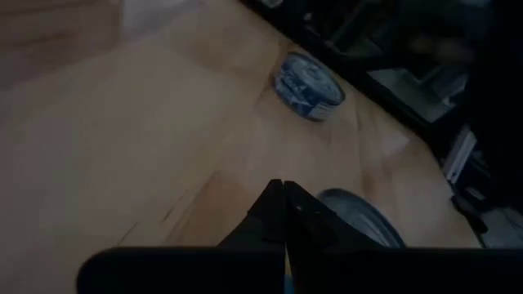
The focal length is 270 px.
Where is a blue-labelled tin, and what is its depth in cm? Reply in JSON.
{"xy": [307, 89], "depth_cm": 27.2}
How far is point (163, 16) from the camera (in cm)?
27.2
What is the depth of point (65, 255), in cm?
10.2
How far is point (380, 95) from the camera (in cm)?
49.4
